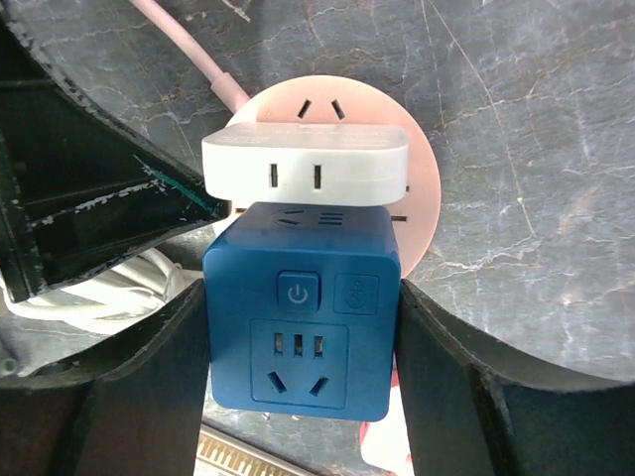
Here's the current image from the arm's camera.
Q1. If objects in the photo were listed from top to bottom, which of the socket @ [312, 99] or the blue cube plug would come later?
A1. the blue cube plug

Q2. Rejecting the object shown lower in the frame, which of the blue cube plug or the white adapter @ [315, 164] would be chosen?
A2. the white adapter

